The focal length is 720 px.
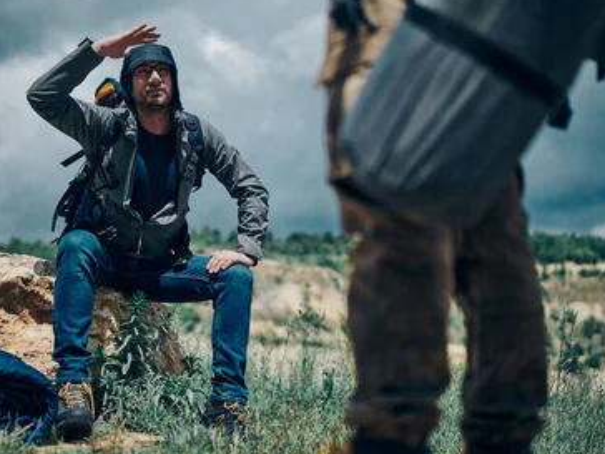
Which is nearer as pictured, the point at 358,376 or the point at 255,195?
the point at 358,376

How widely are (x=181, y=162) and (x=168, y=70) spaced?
64 centimetres

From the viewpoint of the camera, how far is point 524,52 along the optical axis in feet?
5.46

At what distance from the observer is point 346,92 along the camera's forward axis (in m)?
1.81

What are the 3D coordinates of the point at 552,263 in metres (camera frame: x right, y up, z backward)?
(18.23, -2.76, -54.53)

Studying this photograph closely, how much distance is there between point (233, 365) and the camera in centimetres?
422

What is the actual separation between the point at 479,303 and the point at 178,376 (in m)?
3.15

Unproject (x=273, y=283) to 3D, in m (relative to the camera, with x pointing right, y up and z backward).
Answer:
(-1.41, -2.73, -34.40)

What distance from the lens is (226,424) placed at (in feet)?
13.0

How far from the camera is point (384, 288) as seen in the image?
1.78 m

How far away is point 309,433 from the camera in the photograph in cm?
366

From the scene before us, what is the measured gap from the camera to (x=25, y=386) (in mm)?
3640

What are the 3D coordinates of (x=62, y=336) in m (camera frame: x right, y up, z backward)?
(-1.38, -0.63, -3.99)

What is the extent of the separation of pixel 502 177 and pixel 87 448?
267 cm

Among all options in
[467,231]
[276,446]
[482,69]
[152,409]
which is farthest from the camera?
[152,409]

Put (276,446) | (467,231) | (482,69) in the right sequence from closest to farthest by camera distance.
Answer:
(482,69) → (467,231) → (276,446)

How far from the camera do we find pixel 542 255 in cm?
5647

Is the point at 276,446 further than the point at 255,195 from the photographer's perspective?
No

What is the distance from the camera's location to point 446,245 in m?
1.83

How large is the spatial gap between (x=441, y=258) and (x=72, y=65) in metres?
3.36

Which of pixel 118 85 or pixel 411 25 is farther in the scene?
pixel 118 85

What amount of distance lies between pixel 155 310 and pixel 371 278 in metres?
3.41

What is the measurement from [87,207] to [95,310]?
70 centimetres
